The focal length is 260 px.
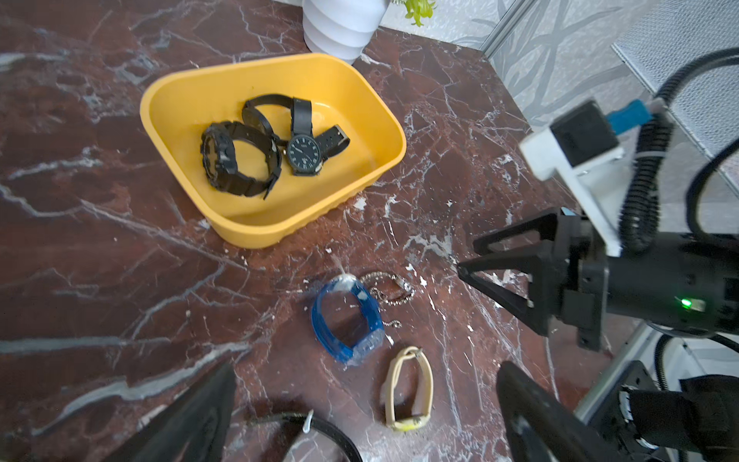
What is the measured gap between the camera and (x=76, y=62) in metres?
0.260

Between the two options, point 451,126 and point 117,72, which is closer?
point 117,72

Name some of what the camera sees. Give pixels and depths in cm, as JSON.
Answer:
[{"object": "chunky black watch", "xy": [231, 159], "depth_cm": 23.6}, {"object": "dark-faced watch", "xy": [303, 151], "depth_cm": 29.7}]

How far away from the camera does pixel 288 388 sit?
0.739 feet

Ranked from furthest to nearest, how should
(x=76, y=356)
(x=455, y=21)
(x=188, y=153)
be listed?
(x=455, y=21) → (x=188, y=153) → (x=76, y=356)

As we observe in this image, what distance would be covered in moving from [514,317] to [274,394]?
12.83 inches

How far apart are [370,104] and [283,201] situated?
0.168m

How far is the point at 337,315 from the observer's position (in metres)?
0.268

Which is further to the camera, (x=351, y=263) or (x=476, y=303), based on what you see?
(x=476, y=303)

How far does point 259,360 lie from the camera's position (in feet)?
0.738

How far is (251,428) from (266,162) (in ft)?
0.783

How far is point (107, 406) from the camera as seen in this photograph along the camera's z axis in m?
0.178

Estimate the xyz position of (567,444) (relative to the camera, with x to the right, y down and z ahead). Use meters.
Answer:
(0.048, 0.049, 0.063)

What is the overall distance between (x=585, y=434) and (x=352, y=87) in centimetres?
36.9

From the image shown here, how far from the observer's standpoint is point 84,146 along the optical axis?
0.233m

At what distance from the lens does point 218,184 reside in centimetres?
24.4

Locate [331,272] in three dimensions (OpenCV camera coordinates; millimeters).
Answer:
(-40, 44, 284)

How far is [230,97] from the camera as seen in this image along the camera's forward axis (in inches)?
10.79
